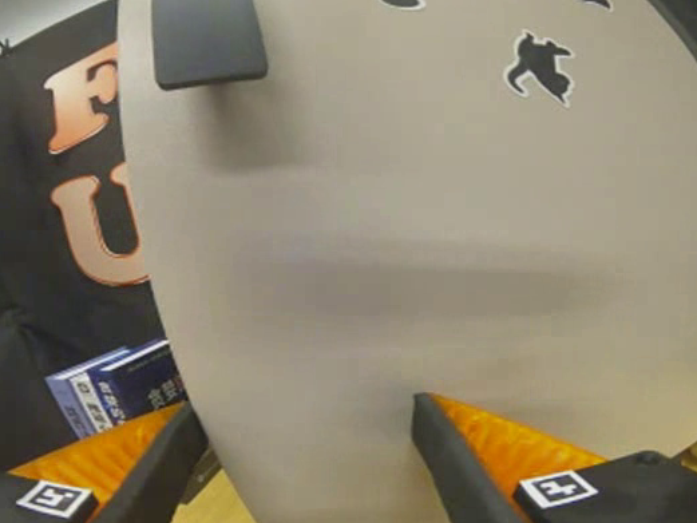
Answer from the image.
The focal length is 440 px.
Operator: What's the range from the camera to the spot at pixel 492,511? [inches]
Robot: 3.2 in
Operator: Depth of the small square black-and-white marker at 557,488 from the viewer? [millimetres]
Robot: 77 mm
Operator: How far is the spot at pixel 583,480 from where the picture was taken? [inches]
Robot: 3.1 in
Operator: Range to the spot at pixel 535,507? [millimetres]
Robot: 73 mm
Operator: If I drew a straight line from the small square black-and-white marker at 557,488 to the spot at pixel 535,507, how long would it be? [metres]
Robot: 0.008 m
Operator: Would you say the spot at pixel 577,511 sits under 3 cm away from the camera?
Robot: No
